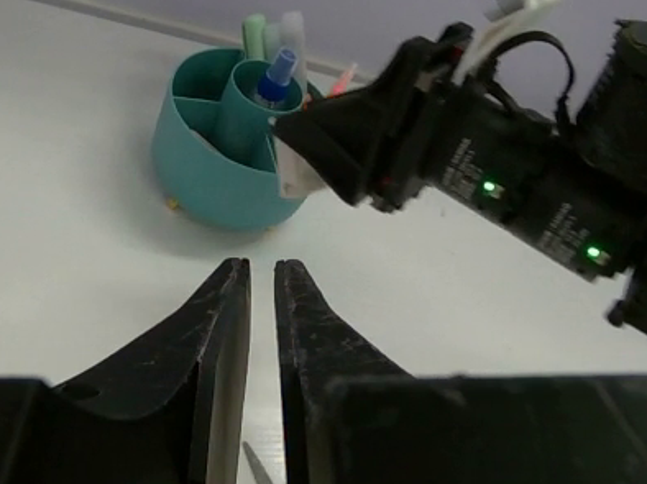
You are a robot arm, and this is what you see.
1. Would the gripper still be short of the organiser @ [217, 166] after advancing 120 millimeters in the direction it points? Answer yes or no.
Yes.
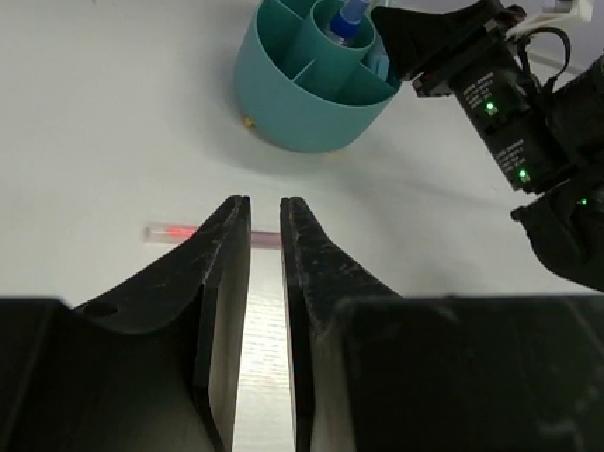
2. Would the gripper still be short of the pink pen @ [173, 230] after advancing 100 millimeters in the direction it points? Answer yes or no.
Yes.
